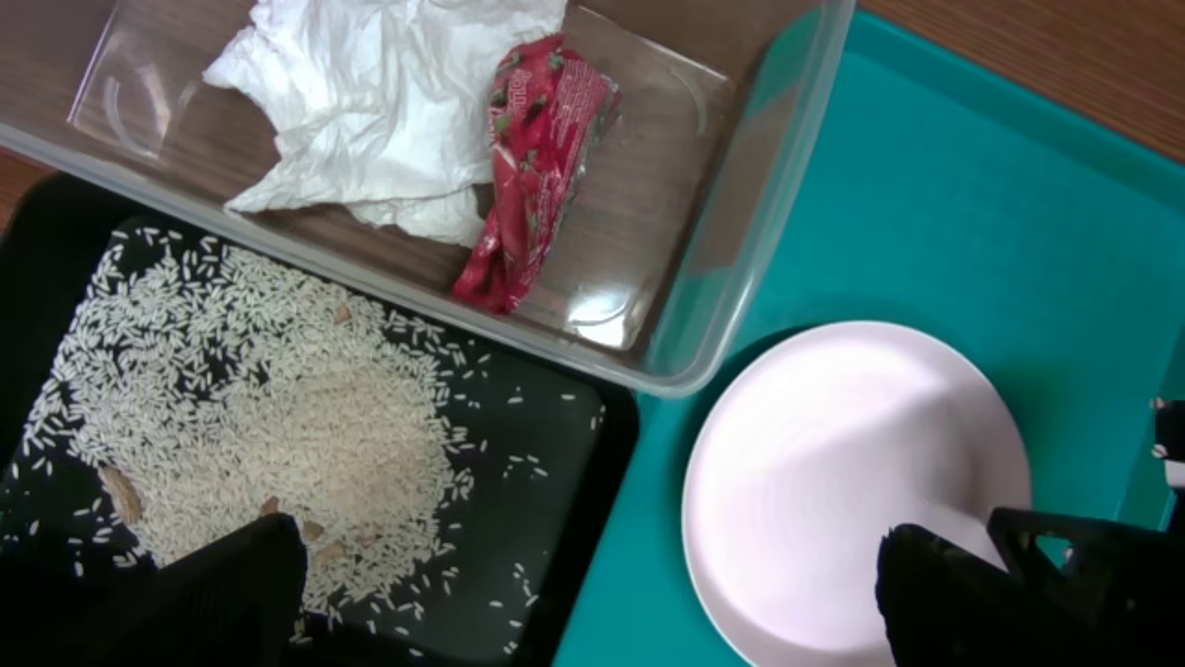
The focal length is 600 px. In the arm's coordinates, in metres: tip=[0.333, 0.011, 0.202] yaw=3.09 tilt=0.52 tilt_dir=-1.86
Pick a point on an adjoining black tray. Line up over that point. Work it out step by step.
Adjoining black tray: pixel (532, 519)
Where the gripper would land: (535, 420)
Error right in the picture ≈ -0.001 m
Error up in the picture ≈ -0.049 m
Picture right, in the arm's axes = (cos(yaw), sin(yaw)) = (cos(3.09), sin(3.09)) = (-0.999, 0.052)
Picture up, in the arm's axes = (-sin(yaw), cos(yaw)) = (-0.052, -0.999)
Move = error right × picture right + error up × picture up = -0.001 × (-0.999, 0.052) + (-0.049) × (-0.052, -0.999) = (0.004, 0.049) m
Target = tip + move = (0.333, 0.011) + (0.004, 0.049) = (0.337, 0.060) m
Length of the move = √(0.004² + 0.049²) = 0.049 m
Lined up before moving (within 0.02 m)? 0.049 ≥ 0.02, so no
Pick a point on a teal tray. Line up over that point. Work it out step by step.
Teal tray: pixel (985, 230)
Where the gripper would land: (535, 420)
Error right in the picture ≈ 0.246 m
Error up in the picture ≈ 0.105 m
Picture right, in the arm's axes = (cos(yaw), sin(yaw)) = (cos(3.09), sin(3.09)) = (-0.999, 0.052)
Picture up, in the arm's axes = (-sin(yaw), cos(yaw)) = (-0.052, -0.999)
Move = error right × picture right + error up × picture up = 0.246 × (-0.999, 0.052) + 0.105 × (-0.052, -0.999) = (-0.251, -0.092) m
Target = tip + move = (0.333, 0.011) + (-0.251, -0.092) = (0.082, -0.081) m
Length of the move = √((-0.251)² + (-0.092)²) = 0.267 m
Lined up before moving (within 0.02 m)? 0.267 ≥ 0.02, so no
